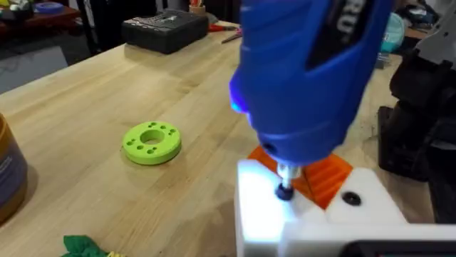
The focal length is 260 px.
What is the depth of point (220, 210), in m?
0.33
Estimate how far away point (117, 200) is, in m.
0.34
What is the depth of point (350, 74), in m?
0.10
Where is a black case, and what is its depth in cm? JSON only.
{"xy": [165, 32], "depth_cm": 69.4}
